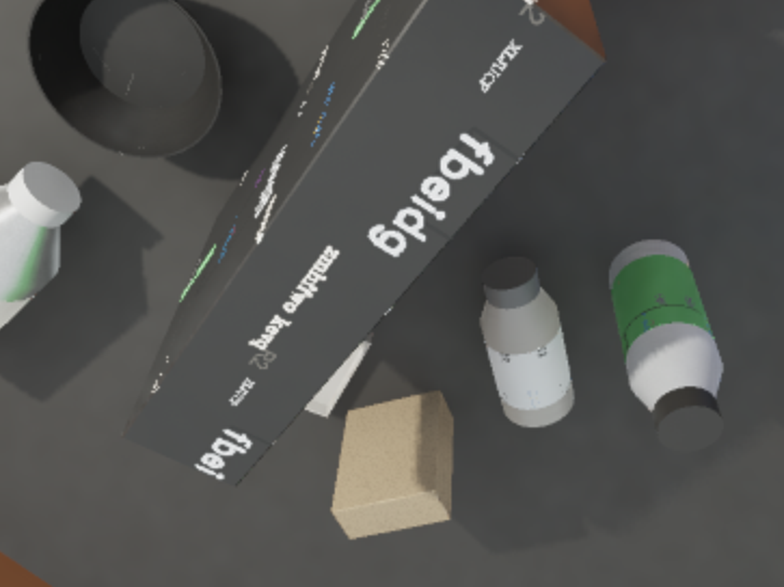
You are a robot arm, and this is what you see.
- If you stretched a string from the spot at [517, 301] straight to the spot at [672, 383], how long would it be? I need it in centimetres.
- 9.9 cm
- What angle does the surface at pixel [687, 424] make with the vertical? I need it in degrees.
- 90°
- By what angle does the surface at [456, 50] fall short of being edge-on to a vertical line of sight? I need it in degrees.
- 90°
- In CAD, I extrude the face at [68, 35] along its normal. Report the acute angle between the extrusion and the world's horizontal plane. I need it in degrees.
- 30°
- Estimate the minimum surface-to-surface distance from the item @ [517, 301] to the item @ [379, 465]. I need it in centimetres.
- 4.0 cm
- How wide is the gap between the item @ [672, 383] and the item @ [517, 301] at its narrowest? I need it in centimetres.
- 3.1 cm
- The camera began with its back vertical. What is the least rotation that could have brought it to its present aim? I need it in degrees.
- 53°
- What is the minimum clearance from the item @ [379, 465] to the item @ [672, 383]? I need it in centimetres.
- 12.9 cm
